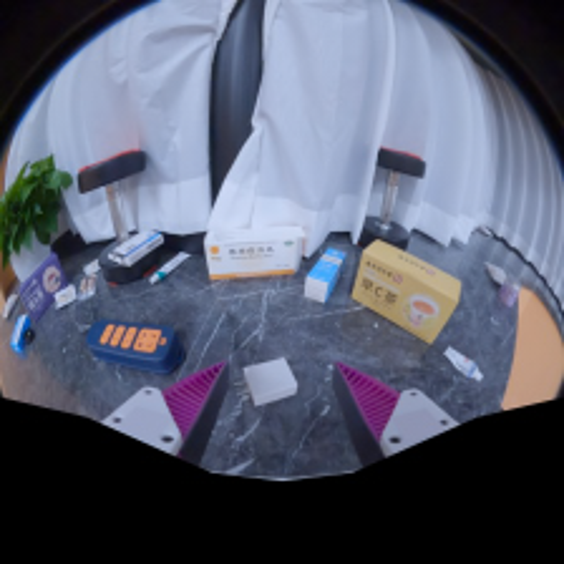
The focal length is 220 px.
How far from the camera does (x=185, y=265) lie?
0.45m

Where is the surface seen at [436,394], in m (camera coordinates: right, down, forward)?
(0.220, 0.161, 0.221)

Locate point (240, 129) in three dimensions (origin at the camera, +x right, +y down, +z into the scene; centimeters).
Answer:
(-7.5, -27.2, 32.2)

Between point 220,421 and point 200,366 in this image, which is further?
point 200,366

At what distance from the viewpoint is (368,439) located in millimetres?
71

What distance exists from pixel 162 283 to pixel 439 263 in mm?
708

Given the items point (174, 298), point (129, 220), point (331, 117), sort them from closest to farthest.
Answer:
point (331, 117), point (174, 298), point (129, 220)

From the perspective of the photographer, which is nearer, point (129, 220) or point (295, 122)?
point (295, 122)

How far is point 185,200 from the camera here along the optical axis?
373 mm

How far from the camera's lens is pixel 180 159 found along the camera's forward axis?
329mm

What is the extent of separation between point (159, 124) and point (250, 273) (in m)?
0.35

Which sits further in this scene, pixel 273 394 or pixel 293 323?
pixel 293 323

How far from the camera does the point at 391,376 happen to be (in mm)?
255

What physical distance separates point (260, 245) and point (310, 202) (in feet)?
0.40

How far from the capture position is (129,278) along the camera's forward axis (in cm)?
38.2

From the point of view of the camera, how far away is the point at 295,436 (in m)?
0.20

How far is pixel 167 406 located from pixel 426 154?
69.7 cm

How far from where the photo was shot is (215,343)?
295mm

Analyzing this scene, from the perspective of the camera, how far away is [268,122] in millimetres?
312

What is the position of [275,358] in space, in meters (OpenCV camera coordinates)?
(-0.009, 0.103, 0.281)

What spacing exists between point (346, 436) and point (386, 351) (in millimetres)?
147

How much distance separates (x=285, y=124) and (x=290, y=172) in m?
0.09

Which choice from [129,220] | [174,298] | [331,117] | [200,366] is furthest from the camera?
[129,220]
